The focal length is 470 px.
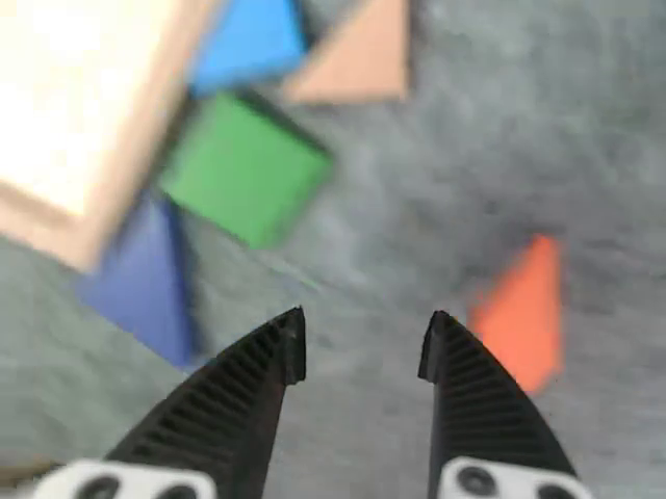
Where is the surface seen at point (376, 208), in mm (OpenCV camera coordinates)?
(15, -11, 148)

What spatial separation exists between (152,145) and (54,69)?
0.03m

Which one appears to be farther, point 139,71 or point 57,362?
point 57,362

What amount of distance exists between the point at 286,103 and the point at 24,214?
0.274ft

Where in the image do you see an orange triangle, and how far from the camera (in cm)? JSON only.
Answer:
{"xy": [526, 313], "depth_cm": 14.9}

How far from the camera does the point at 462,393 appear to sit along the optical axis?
96 mm

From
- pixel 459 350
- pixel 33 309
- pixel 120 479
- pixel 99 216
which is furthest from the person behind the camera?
pixel 33 309

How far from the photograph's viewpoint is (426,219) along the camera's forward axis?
149mm

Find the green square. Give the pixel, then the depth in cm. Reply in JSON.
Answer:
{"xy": [245, 165], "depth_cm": 13.5}

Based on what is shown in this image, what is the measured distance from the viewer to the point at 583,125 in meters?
0.14

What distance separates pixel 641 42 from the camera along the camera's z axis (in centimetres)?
12.7

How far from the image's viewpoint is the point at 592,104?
0.440 ft

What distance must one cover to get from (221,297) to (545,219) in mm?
108

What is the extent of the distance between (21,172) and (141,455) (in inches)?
4.03

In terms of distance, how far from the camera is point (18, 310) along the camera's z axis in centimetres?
16.1

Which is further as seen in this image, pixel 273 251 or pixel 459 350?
pixel 273 251

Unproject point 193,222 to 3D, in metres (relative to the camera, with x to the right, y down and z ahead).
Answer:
(-0.043, -0.007, 0.150)

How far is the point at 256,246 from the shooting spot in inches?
5.69

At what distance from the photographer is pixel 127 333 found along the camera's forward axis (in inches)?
6.07
